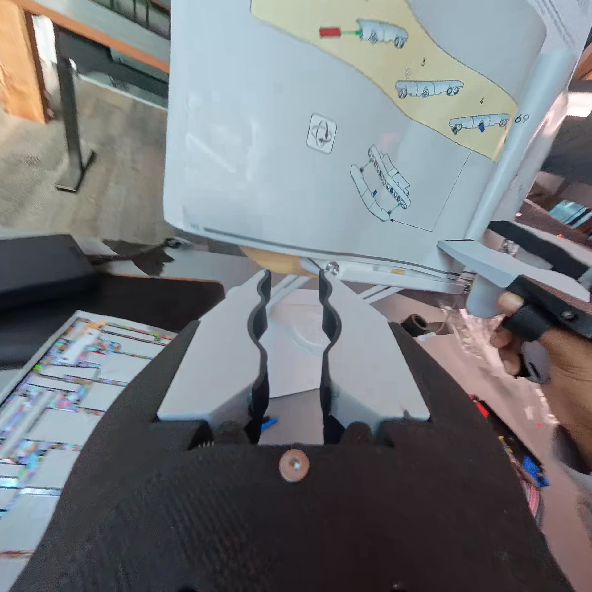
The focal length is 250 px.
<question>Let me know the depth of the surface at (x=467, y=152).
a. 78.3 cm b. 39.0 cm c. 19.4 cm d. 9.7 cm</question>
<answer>c.</answer>
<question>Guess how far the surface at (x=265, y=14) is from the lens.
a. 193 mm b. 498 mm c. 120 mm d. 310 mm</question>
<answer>c.</answer>
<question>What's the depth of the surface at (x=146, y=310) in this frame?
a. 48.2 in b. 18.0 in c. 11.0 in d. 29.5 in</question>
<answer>c.</answer>
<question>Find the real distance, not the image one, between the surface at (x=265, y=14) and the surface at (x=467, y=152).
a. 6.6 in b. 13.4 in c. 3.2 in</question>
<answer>a.</answer>
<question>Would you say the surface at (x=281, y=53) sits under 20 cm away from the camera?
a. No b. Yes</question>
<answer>b.</answer>
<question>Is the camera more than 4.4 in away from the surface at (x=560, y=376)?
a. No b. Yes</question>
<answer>b.</answer>
